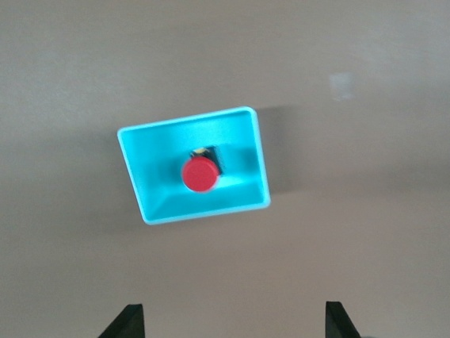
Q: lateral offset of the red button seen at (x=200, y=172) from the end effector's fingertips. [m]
Left by 0.048 m
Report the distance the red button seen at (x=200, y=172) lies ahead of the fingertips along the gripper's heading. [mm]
About 159 mm
